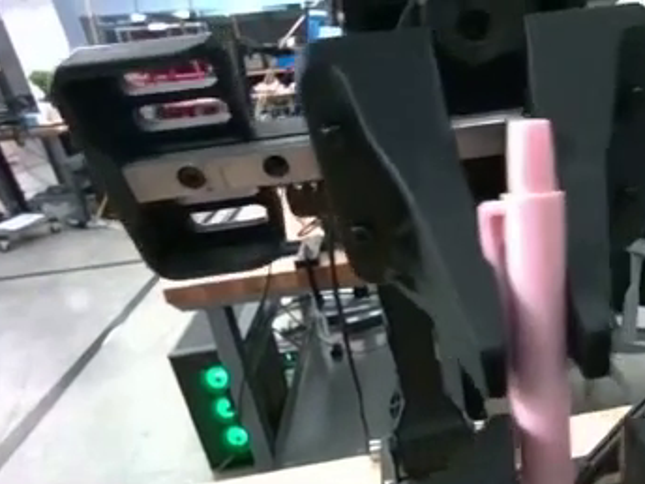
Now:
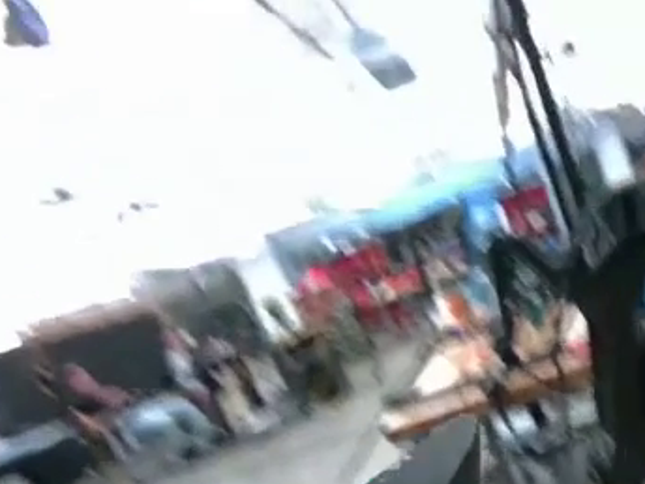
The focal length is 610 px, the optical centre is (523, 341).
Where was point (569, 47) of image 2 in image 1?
out of view
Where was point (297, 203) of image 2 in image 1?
out of view
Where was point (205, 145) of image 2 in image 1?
out of view
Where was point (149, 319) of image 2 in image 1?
out of view
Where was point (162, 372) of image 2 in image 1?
out of view
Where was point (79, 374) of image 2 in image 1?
out of view
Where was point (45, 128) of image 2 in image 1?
out of view
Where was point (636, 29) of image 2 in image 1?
out of view
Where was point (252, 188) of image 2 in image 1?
out of view
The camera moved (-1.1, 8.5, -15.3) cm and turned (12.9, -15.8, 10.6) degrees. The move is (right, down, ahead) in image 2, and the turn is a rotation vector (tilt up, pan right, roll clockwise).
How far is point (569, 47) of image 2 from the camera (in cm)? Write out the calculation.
Same point in image 1: out of view, so can't triangulate
Depth ≈ 451.0 cm
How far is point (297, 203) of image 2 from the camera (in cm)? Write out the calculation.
Same point in image 1: out of view, so can't triangulate
Depth ≈ 502.9 cm
